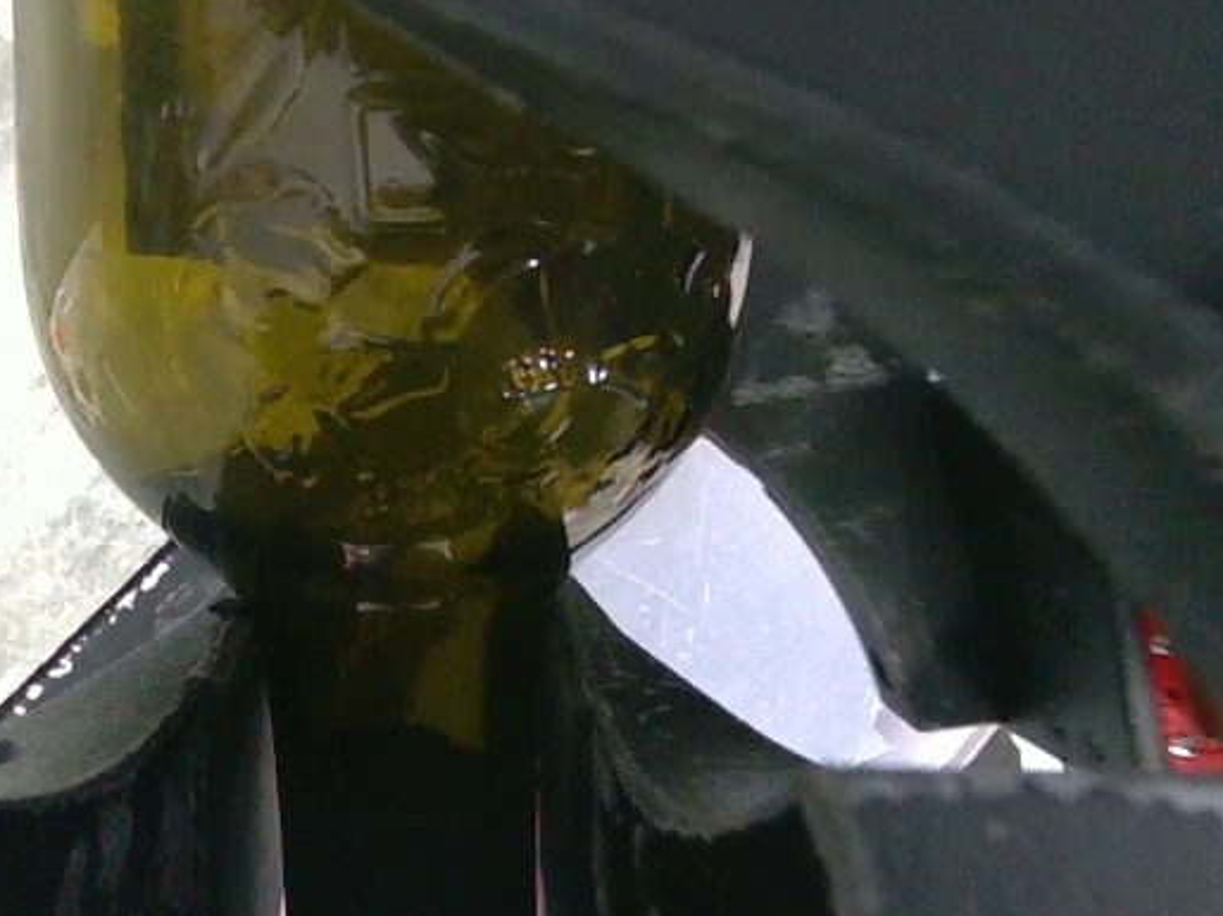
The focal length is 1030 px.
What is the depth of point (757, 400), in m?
0.143
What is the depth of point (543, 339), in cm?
9.0
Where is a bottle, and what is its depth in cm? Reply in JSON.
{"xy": [384, 310], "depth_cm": 8.8}
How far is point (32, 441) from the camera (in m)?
0.234
